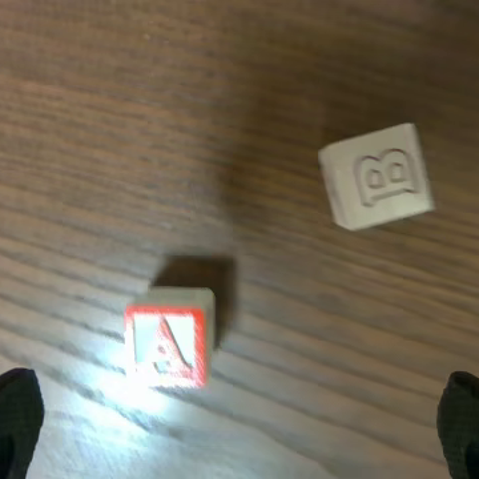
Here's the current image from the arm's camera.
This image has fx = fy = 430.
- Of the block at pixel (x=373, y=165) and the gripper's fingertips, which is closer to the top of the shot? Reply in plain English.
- The block at pixel (x=373, y=165) is nearer the top of the shot than the gripper's fingertips.
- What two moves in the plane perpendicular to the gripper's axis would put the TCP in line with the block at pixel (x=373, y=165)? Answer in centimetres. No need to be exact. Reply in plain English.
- Move 5 centimeters right and 3 centimeters up.
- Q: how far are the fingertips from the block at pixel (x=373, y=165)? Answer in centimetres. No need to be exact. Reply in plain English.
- Around 9 centimeters, I'd say.
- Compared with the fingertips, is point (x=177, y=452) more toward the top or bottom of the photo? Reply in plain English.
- Point (x=177, y=452) is nearer the bottom of the photo than the fingertips.
